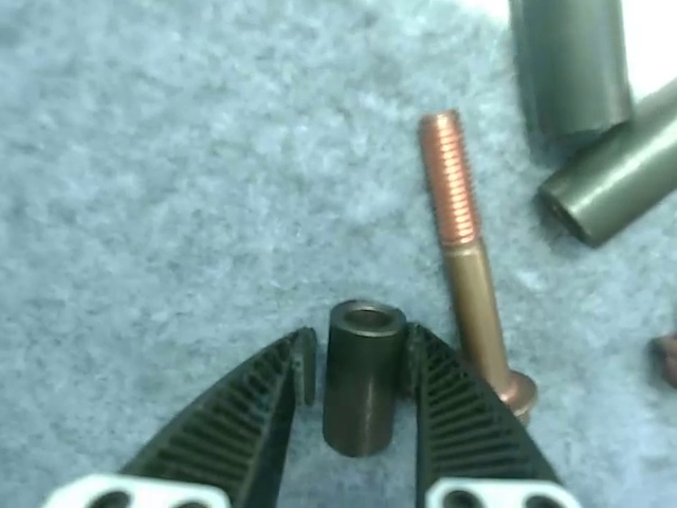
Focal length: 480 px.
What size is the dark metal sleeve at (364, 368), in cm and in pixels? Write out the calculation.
Physical size ≈ 3.6 cm
Edges: (359, 455), (369, 301)
Apparent size = sqrt((369 - 359)^2 + (455 - 301)^2) = 154 px
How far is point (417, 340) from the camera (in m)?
0.110
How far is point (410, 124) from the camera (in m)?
0.100
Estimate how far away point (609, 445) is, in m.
0.125
